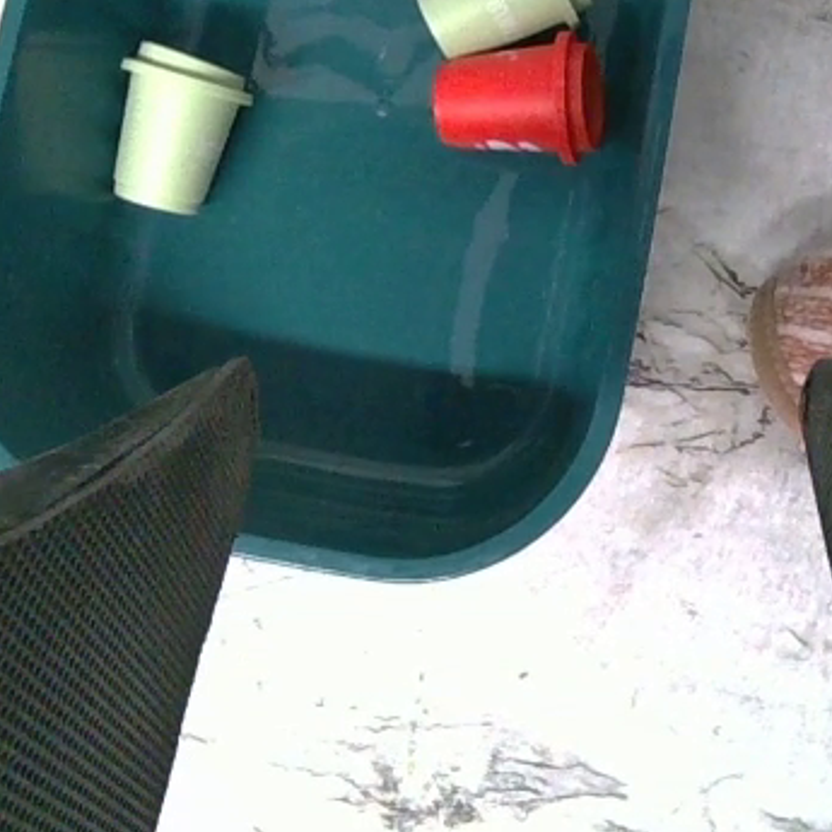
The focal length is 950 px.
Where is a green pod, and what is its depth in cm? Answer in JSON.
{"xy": [182, 129], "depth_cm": 26.1}
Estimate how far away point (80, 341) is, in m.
0.27
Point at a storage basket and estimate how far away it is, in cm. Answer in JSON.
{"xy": [664, 56], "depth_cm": 21.9}
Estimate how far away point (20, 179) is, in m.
0.24
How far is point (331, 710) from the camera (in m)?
0.27
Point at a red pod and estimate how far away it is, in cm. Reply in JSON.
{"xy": [519, 97], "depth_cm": 25.7}
